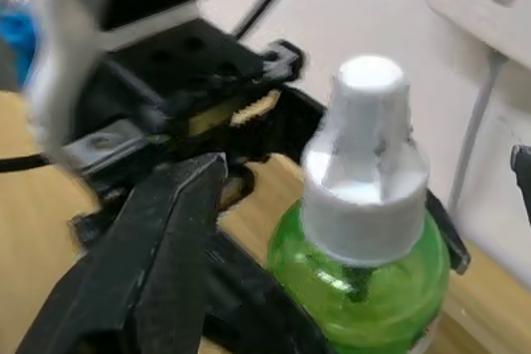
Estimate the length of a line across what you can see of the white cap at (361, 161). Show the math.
Real size ≈ 2.5 cm
Endpoints: (302, 161), (424, 161)
Size in pixels = 424 - 302 = 122 px
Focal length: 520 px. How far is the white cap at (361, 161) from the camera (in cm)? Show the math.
Distance = focal length × real size / size in pixels = 520 × 2.5 / 122 = 10.7 cm
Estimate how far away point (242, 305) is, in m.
0.114
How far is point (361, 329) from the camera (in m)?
0.115
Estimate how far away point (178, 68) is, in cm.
14.9
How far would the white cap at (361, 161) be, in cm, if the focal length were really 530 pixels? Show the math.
Distance = focal length × real size / size in pixels = 530 × 2.5 / 122 = 10.9 cm
